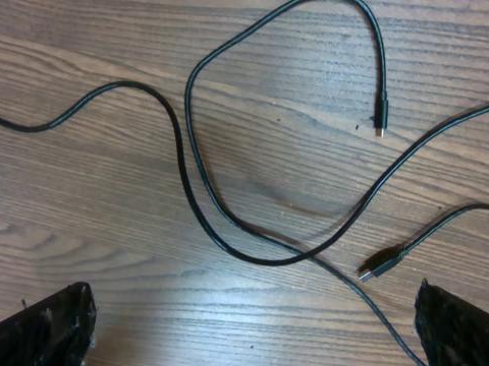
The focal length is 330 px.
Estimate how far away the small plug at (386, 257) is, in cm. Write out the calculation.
True size ≈ 4.7 cm
Edge pixels: (359, 276), (403, 247)
Apparent size = √((403 - 359)² + (276 - 247)²) = 53 px
Distance = focal length · true size / apparent size = 330 · 4.7 / 53 = 29.3 cm
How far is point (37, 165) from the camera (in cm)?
28.8
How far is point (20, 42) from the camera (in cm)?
26.6
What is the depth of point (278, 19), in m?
0.257
